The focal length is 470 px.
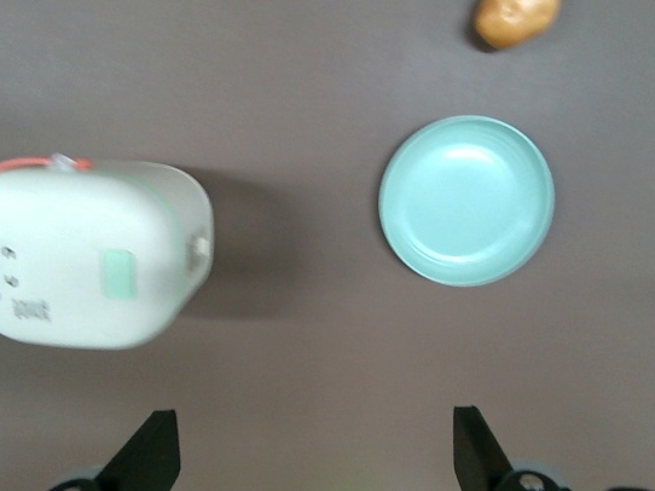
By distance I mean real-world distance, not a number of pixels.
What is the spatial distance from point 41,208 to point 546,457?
2.234 feet

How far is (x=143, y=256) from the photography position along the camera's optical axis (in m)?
0.407

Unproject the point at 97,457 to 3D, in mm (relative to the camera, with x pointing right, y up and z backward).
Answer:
(-328, -303, -678)

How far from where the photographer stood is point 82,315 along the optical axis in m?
0.418

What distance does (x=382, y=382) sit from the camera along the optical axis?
62.2 centimetres

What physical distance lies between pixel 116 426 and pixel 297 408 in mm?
258

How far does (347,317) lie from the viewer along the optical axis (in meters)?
0.601

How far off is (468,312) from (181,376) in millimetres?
390

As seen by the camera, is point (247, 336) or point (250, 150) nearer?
point (250, 150)

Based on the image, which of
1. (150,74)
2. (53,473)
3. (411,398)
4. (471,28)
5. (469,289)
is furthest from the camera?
(53,473)

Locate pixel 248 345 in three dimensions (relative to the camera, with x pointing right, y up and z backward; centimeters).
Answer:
(-10.4, -13.1, -61.9)

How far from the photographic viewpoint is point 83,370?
2.110 ft

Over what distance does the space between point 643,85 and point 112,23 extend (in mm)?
606

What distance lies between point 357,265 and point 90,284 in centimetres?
29.8

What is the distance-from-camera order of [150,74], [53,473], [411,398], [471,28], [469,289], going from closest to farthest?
[471,28], [150,74], [469,289], [411,398], [53,473]

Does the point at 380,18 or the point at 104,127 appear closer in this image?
the point at 380,18

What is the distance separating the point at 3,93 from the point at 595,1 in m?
0.682

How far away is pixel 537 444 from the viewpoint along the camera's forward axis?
63.2cm

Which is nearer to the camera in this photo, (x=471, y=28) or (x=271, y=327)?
(x=471, y=28)

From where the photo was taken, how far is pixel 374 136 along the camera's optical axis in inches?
21.36

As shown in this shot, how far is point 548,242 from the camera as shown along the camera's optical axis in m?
0.561

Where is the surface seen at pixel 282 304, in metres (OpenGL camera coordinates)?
(-0.058, -0.075, -0.602)

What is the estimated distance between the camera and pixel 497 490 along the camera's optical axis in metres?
0.092
